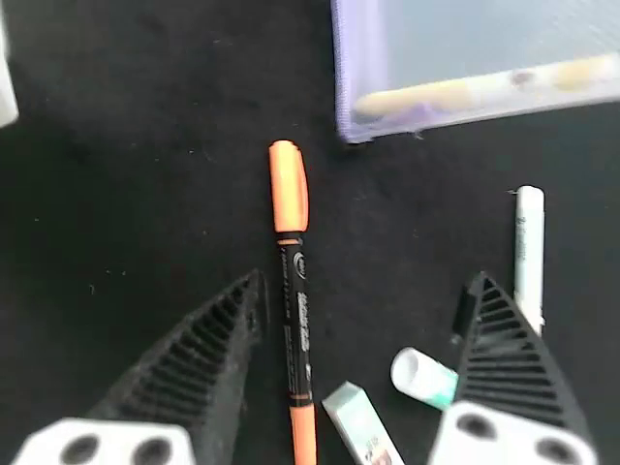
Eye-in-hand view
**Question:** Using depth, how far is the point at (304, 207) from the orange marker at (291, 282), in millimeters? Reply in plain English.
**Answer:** Measured in 3D, the distance from the point at (304, 207) to the orange marker at (291, 282) is 33 mm.

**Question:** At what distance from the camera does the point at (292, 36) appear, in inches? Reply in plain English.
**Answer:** The depth of the point at (292, 36) is 8.7 in.

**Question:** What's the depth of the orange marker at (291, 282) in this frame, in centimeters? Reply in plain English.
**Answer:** Along the camera's viewing axis, the orange marker at (291, 282) is 18.5 cm out.

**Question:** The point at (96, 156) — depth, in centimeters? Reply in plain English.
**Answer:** The distance from the camera to the point at (96, 156) is 17.2 cm.

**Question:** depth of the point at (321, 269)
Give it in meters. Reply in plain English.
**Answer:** Seen from the camera, the point at (321, 269) lies at a depth of 0.207 m.

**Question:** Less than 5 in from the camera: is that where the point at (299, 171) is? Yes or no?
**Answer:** no

